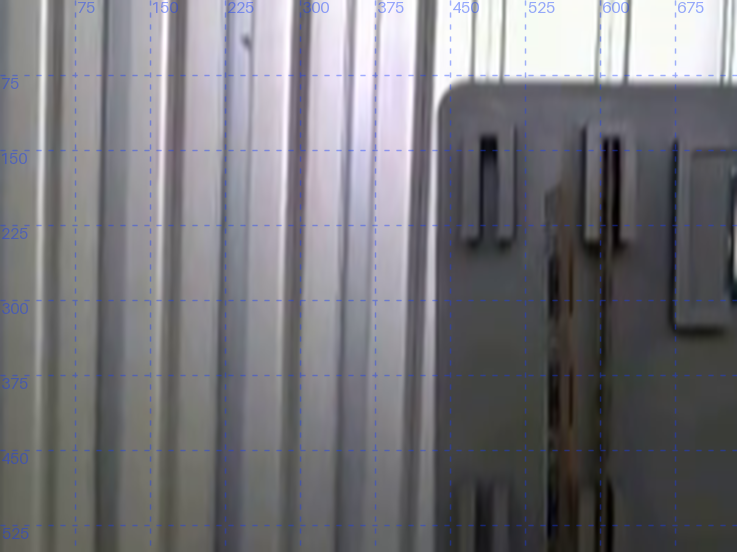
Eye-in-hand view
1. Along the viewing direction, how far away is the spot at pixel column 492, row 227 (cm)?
Depth: 33.8 cm.
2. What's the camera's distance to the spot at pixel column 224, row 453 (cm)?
35.9 cm.
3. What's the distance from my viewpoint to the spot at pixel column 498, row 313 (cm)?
34.1 cm.
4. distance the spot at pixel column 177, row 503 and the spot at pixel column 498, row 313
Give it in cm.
It comes to 12.1 cm.
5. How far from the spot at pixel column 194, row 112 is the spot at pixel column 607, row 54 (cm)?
It comes to 13.1 cm.
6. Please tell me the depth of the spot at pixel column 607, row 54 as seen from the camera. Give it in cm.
Close to 34.1 cm.
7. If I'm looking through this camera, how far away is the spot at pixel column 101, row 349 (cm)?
I'd say 36.3 cm.
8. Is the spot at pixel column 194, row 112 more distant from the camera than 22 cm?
yep
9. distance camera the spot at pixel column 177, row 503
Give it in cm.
Somewhere near 36.1 cm.
